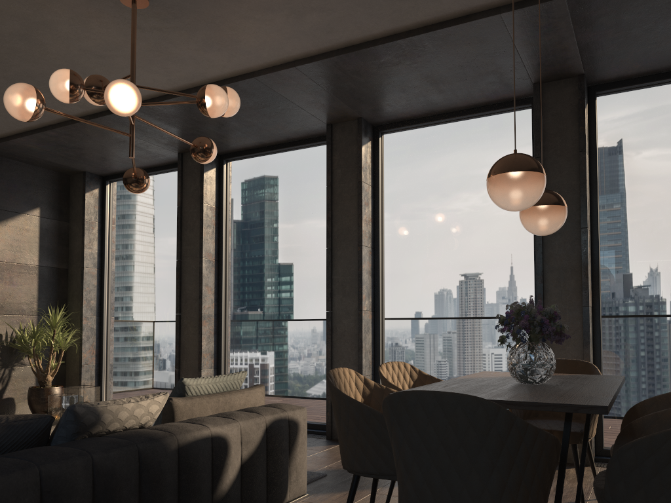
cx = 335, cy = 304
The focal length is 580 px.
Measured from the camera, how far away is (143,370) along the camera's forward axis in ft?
23.0

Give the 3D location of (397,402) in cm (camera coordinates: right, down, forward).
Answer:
(19, 30, 177)

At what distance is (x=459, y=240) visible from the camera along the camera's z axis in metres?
5.20

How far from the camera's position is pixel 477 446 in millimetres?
1651

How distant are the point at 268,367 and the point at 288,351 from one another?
308 millimetres

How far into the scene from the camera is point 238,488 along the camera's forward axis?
2741 mm

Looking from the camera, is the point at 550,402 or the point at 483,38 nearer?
the point at 550,402

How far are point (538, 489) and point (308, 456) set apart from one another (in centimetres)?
311

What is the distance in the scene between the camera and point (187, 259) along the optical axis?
251 inches

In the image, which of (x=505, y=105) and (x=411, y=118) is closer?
(x=505, y=105)

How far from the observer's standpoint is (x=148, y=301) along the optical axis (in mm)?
7017

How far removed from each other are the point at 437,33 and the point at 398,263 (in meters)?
2.15

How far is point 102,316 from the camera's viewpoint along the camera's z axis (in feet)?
24.0

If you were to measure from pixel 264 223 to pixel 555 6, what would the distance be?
11.7 ft

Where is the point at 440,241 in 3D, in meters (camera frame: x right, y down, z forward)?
(0.96, -0.58, 5.29)

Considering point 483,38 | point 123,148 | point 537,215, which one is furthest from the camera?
point 123,148

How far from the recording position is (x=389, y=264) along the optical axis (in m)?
5.52

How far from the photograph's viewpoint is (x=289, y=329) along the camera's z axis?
19.8 feet

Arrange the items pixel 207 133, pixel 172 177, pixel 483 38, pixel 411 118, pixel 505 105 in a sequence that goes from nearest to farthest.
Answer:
pixel 483 38
pixel 505 105
pixel 411 118
pixel 207 133
pixel 172 177

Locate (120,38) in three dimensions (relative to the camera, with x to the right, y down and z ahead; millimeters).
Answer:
(-1502, -1858, 4037)

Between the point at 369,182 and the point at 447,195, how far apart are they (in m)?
0.75

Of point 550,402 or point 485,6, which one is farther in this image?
point 485,6

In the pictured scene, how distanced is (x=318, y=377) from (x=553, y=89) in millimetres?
3345
